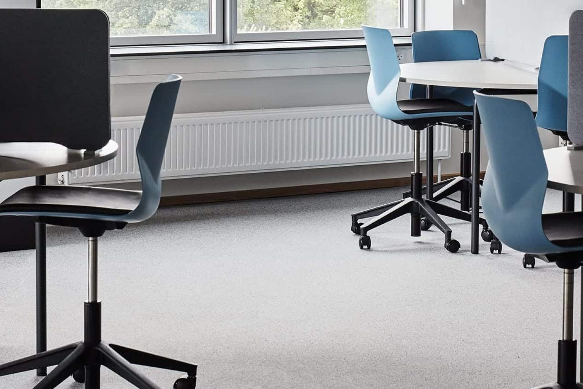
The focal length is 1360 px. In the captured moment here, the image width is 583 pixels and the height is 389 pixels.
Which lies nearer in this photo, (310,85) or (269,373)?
(269,373)

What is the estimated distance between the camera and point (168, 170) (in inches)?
295

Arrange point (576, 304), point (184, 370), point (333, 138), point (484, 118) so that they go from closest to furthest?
point (484, 118)
point (184, 370)
point (576, 304)
point (333, 138)

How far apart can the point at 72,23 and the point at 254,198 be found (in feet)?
14.8

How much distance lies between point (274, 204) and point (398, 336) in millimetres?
3262

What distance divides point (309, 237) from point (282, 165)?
133cm

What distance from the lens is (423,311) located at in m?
5.02

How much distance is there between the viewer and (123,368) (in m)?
3.64

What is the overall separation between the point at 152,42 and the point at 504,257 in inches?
106

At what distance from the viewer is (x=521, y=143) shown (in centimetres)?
308

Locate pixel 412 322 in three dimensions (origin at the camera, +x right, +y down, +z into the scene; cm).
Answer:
(43, 46, 485)

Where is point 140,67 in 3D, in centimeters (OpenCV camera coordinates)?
(-82, -69, 735)

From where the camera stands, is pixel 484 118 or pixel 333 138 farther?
pixel 333 138

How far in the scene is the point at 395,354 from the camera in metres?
4.40

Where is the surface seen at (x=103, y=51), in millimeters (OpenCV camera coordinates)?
(-503, -383, 3628)

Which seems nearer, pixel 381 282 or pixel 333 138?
pixel 381 282

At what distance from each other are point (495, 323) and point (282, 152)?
3260mm

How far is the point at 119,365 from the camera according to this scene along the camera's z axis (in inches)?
143

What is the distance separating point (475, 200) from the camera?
6198 mm

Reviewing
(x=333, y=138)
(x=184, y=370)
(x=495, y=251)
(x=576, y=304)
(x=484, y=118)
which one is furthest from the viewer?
(x=333, y=138)

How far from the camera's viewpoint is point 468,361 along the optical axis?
4.31 m

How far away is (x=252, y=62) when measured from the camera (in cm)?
773

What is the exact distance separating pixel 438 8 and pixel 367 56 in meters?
0.62
